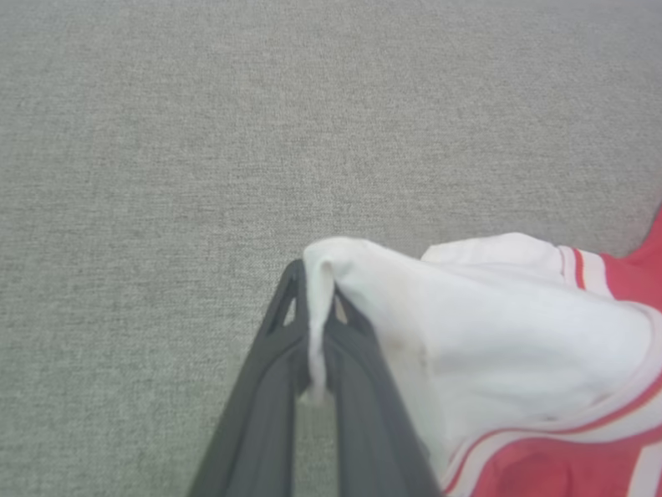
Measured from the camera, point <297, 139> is 20.5 cm away.
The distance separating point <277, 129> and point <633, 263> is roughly 17.7 cm.
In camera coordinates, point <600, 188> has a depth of 20.7 cm.
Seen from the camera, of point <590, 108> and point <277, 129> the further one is point <590, 108>.
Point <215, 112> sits 20.9 cm from the camera.
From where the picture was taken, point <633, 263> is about 17.9 cm away.
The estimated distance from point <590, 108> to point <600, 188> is 6.8 cm.
